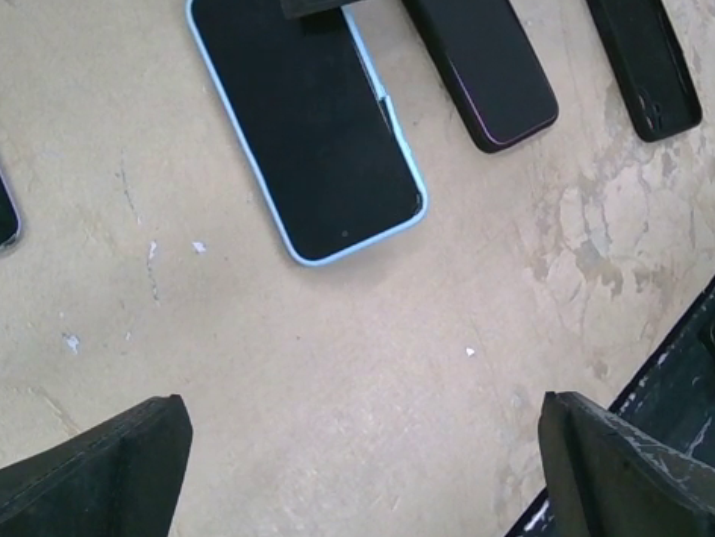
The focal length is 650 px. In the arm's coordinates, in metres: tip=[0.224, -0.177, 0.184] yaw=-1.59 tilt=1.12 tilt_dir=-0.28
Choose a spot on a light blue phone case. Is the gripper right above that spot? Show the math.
Light blue phone case: at (370, 72)
Where the gripper would land: (196, 425)
Offset right in the image ≈ 0.074 m
Offset up in the image ≈ 0.190 m
Image right, in the arm's axes = (cos(yaw), sin(yaw)) = (cos(-1.59), sin(-1.59)) = (-0.019, -1.000)
Image up, in the arm's axes = (-sin(yaw), cos(yaw)) = (1.000, -0.019)
Move = offset right × image right + offset up × image up = 0.074 × (-0.019, -1.000) + 0.190 × (1.000, -0.019) = (0.189, -0.078) m
New position = tip + move = (0.224, -0.177) + (0.189, -0.078) = (0.413, -0.255) m
Distance to move = √(0.189² + (-0.078)²) = 0.204 m
Lined up (within 0.02 m)? 0.204 ≥ 0.02, so no
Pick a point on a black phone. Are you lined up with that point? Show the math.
Black phone: at (459, 9)
Where the gripper would land: (196, 425)
Offset right in the image ≈ 0.138 m
Offset up in the image ≈ 0.256 m
Image right, in the arm's axes = (cos(yaw), sin(yaw)) = (cos(-1.59), sin(-1.59)) = (-0.019, -1.000)
Image up, in the arm's axes = (-sin(yaw), cos(yaw)) = (1.000, -0.019)
Move = offset right × image right + offset up × image up = 0.138 × (-0.019, -1.000) + 0.256 × (1.000, -0.019) = (0.253, -0.143) m
New position = tip + move = (0.224, -0.177) + (0.253, -0.143) = (0.477, -0.320) m
Distance to move = √(0.253² + (-0.143)²) = 0.291 m
Lined up (within 0.02 m)? 0.291 ≥ 0.02, so no
